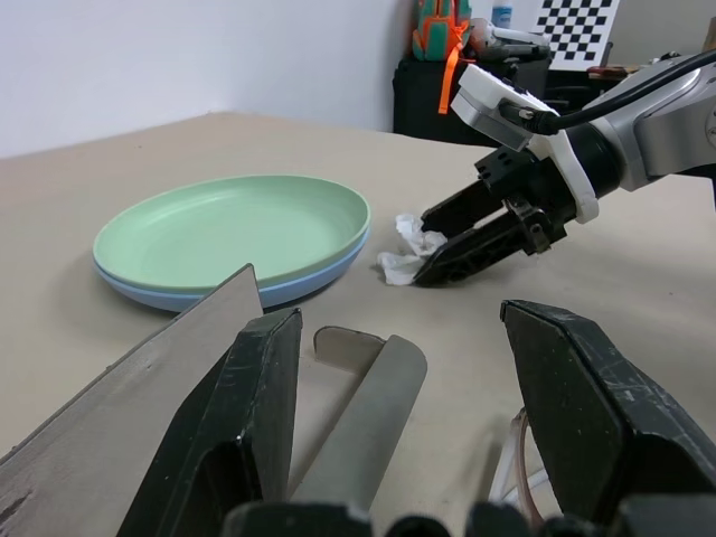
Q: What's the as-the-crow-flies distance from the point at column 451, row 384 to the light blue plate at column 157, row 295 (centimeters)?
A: 17.1 cm
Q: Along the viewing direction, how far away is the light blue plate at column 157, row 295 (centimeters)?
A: 25.3 cm
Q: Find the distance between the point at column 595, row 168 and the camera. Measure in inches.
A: 10.1 in
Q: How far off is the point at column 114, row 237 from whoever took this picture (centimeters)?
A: 32.7 cm
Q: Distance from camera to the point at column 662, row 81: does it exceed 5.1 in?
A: Yes
